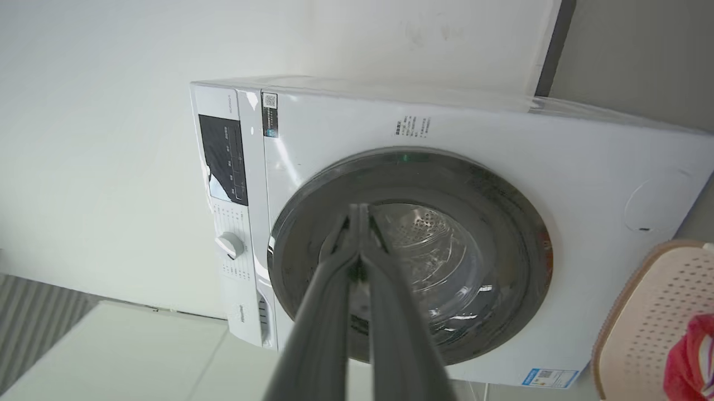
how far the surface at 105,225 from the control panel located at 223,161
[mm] ~1312 millimeters
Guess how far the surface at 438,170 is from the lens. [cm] Somewhere near 38.8 centimeters.
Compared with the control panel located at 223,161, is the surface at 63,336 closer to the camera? no
